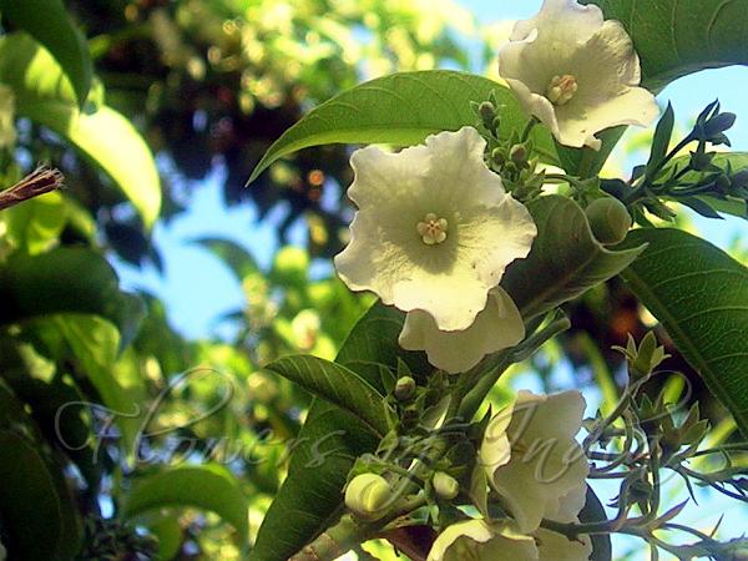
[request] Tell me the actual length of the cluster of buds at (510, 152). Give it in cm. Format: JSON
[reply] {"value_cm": 2.5}
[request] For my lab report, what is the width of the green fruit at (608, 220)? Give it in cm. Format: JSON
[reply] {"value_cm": 1.1}
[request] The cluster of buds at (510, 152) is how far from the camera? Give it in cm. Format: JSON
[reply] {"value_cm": 42.5}
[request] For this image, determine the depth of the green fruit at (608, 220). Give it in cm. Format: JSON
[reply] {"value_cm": 41.2}
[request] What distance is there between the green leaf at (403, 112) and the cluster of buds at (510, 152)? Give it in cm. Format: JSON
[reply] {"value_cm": 6.2}
